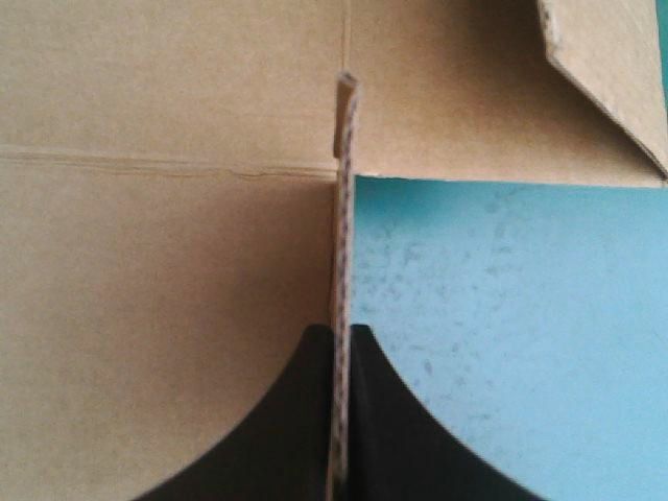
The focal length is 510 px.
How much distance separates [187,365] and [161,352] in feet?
0.034

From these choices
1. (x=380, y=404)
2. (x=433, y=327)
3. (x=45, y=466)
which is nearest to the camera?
(x=380, y=404)

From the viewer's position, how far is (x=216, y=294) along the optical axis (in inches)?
7.33

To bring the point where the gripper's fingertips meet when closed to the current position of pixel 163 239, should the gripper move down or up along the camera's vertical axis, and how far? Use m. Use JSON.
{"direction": "up", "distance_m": 0.027}

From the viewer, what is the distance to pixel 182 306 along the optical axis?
185 millimetres

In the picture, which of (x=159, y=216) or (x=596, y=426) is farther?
(x=596, y=426)

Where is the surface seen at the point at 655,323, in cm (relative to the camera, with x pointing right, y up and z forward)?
(15.9, -4.8, 25.7)

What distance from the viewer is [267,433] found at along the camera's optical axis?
75 mm

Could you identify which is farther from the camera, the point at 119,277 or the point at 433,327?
the point at 433,327

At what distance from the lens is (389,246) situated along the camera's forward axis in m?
0.221

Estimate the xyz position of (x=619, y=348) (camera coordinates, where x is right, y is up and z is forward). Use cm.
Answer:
(13.7, -5.8, 24.9)

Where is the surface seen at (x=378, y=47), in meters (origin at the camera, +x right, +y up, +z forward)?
(0.018, 0.072, 0.210)

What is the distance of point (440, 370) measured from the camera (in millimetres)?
222

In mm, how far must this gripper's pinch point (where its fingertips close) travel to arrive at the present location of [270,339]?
69

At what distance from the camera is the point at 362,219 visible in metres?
0.218

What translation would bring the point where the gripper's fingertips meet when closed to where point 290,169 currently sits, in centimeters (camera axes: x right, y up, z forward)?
(-1.7, 5.4, 7.3)

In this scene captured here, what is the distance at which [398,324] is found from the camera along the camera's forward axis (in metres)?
0.218

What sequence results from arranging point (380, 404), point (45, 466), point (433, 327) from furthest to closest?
point (433, 327) > point (45, 466) > point (380, 404)

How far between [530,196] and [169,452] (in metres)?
0.187

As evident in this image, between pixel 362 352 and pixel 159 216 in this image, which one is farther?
pixel 159 216

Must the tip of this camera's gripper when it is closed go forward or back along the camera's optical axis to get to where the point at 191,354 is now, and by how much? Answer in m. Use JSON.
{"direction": "forward", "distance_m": 0.061}

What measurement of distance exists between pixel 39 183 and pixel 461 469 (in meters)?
0.174

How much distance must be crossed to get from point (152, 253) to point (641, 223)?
0.760 feet

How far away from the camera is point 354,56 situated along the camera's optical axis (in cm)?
20.7

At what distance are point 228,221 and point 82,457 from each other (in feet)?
0.307

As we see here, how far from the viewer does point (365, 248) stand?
0.712 feet

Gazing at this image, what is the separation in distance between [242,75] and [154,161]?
0.154ft
